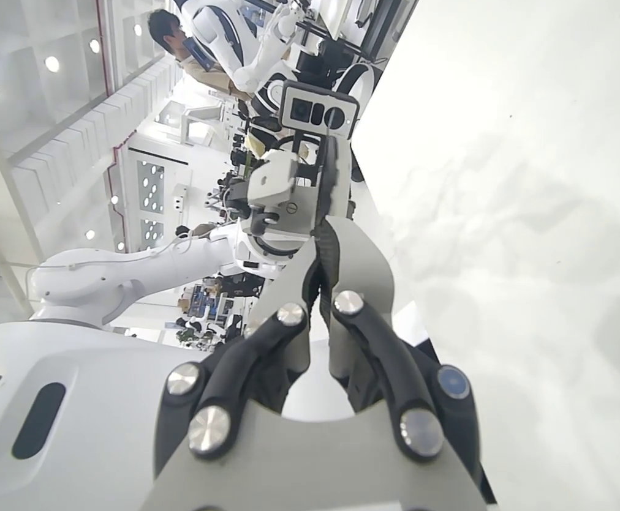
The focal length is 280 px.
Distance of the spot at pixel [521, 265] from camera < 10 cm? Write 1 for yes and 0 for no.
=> 0
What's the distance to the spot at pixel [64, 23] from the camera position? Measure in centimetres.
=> 305.6 cm
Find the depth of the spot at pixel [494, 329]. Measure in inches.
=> 8.7 in
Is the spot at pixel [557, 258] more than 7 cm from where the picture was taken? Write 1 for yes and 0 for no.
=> 1
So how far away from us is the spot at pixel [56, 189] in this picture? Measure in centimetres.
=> 317.9 cm
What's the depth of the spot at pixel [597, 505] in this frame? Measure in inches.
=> 5.7 in
